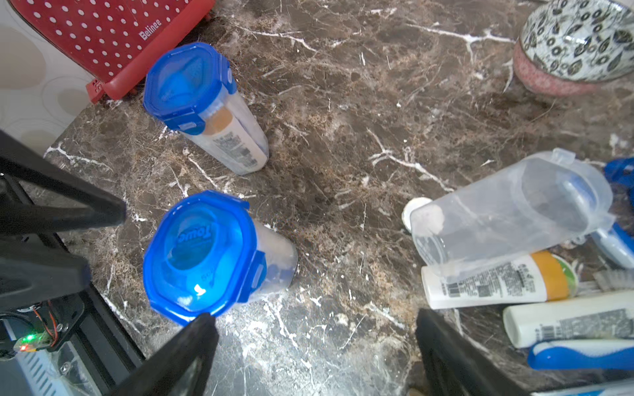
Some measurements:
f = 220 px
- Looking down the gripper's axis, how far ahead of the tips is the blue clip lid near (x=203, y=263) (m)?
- Close to 0.054 metres.
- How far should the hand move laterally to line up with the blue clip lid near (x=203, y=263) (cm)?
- Probably 7.9 centimetres left.
